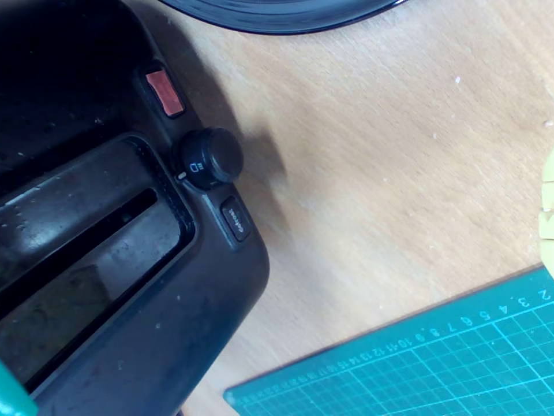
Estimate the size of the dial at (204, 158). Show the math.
True size ~ 3.7 cm
Edge pixels: (182, 165), (241, 148)
Apparent size = sqrt((241 - 182)**2 + (165 - 148)**2) = 61 px
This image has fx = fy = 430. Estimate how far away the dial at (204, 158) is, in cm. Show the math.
Depth = focal length * true size / apparent size = 430 * 3.7 / 61 = 26.1 cm
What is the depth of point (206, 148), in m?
0.24
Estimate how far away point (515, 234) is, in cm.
27.3
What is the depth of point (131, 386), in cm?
21.3
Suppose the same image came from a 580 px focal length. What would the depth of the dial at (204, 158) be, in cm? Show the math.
Depth = focal length * true size / apparent size = 580 * 3.7 / 61 = 35.2 cm
